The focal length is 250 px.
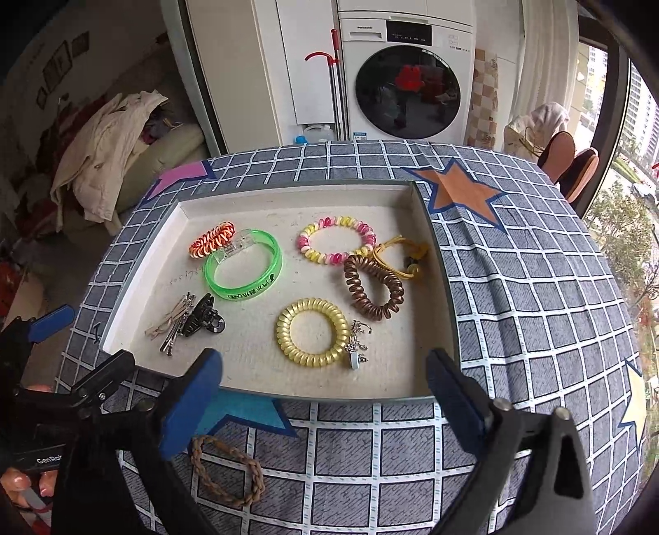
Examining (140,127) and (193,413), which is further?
(140,127)

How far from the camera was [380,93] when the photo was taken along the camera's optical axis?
2.920 ft

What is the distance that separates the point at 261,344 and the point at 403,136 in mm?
1237

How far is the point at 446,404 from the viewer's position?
0.082 metres

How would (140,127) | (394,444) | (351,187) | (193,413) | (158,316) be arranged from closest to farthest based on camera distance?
1. (193,413)
2. (394,444)
3. (158,316)
4. (351,187)
5. (140,127)

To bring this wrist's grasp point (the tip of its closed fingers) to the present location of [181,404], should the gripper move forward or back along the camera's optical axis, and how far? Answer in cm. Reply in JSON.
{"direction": "back", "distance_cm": 6.0}

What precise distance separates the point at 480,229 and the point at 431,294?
12.3 cm

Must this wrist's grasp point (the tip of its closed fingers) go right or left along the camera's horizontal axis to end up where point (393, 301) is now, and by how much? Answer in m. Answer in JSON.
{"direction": "right", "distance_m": 0.050}

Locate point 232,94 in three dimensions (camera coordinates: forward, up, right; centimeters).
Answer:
(74.8, 73.1, -35.4)

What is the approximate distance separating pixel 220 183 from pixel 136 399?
31.7cm

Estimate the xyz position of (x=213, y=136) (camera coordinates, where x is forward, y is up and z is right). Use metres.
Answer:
(0.917, 0.643, -0.484)

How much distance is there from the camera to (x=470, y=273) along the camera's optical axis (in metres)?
0.207

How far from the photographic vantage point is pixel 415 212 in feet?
0.785

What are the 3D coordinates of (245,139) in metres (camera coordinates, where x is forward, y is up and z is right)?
(0.925, 0.604, -0.328)

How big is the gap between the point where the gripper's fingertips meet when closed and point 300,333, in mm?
63

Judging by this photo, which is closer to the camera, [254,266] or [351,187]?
[254,266]

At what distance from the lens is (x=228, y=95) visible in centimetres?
74.7

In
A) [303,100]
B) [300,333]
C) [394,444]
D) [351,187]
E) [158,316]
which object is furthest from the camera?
[303,100]

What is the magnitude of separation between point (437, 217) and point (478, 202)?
77 millimetres

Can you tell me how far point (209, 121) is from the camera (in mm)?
852

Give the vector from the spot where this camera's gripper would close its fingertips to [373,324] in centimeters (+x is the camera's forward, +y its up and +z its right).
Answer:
(5.9, 0.4, 3.8)

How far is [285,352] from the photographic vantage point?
17.8 centimetres

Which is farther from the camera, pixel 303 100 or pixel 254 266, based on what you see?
pixel 303 100

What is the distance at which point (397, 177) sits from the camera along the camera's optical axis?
30.5 centimetres

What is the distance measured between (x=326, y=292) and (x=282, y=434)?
117 mm

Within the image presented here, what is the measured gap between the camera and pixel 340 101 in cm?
82.9

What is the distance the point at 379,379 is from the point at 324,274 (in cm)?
10.0
